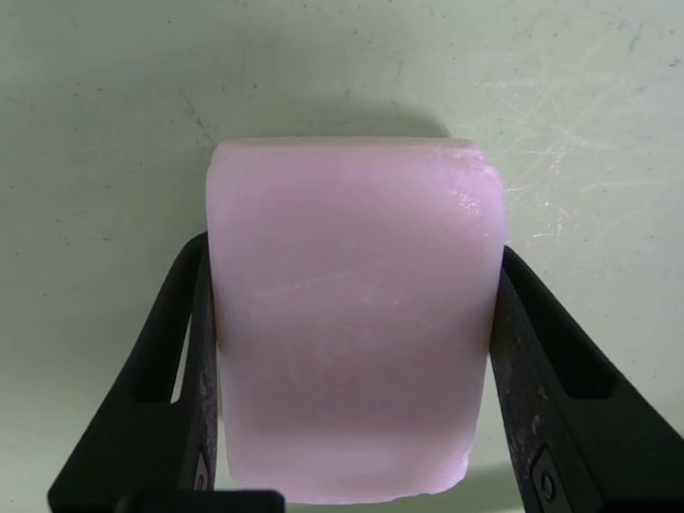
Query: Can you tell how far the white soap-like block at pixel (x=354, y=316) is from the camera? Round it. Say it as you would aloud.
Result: Ten centimetres.
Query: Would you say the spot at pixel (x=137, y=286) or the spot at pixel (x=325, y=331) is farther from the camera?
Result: The spot at pixel (x=137, y=286).
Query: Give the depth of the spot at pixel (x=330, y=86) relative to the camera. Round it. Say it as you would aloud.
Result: Eleven centimetres.
